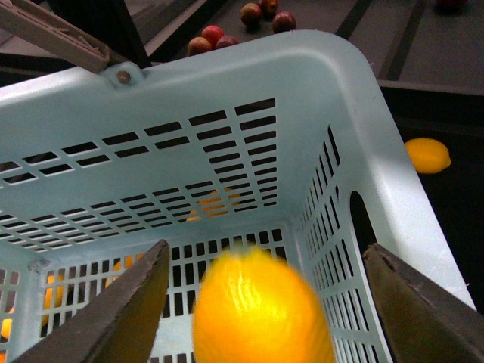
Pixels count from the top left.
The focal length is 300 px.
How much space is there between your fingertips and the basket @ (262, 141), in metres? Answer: 0.127 m
